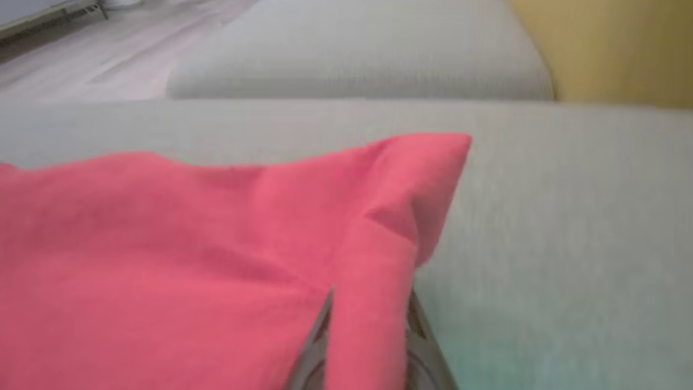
(1) Please determine whether the surface at x=541, y=321 is closer to the camera than the surface at x=482, y=188. Return a boolean.
Solution: true
(2) What depth would a depth sensor at the camera report for the surface at x=599, y=115? A rough figure will do.
Solution: about 0.28 m
(3) Along the viewing direction, how far away is the surface at x=526, y=167? A rough figure will do.
Solution: about 0.21 m
(4) How much more depth does the surface at x=103, y=43 have than the surface at x=457, y=312? A rough figure will do.
Solution: about 2.07 m
(5) Say the depth of the surface at x=103, y=196. A rough figure will do.
Solution: about 0.14 m
